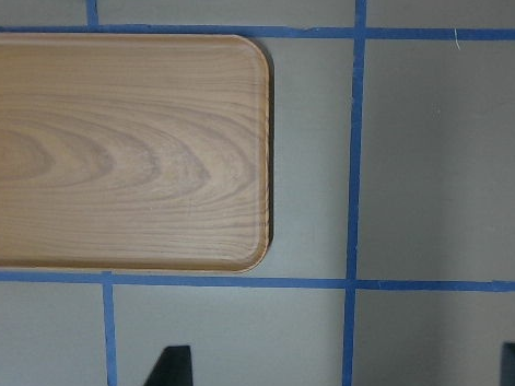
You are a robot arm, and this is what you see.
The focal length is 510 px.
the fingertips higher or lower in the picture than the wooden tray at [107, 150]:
lower
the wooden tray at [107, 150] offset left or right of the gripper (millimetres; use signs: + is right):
-198
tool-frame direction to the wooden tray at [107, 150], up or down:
up
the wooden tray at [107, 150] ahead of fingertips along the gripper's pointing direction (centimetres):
33
